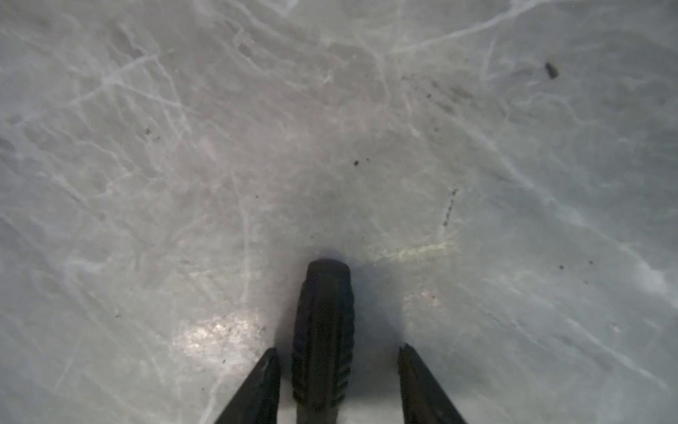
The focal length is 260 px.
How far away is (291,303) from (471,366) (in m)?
0.072

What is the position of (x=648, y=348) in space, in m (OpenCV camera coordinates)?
(0.120, 0.050, 0.101)

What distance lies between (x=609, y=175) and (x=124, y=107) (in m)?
0.166

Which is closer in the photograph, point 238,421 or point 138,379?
point 238,421

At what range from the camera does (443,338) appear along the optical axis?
99 millimetres

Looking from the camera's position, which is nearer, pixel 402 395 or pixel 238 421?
pixel 238 421

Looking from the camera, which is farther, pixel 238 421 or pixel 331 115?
pixel 331 115

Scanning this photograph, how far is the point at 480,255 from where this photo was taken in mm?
95

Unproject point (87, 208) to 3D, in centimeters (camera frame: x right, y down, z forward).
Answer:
(-8.5, -0.1, 8.9)

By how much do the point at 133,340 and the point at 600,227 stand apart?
0.173 m

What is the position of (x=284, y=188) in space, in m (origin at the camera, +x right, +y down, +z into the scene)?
(-0.019, -0.008, 0.090)

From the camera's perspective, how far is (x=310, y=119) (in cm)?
8.7

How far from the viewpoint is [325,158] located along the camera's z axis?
89 millimetres

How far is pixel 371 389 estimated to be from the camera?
3.98 inches

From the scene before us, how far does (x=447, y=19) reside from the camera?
3.29 inches

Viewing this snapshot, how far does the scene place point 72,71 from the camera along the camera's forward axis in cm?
8.3

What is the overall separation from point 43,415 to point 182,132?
112 millimetres

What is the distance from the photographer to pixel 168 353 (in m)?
0.097

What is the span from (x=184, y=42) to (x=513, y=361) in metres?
0.156

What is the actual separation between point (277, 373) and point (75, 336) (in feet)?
0.244

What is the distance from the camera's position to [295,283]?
94 mm
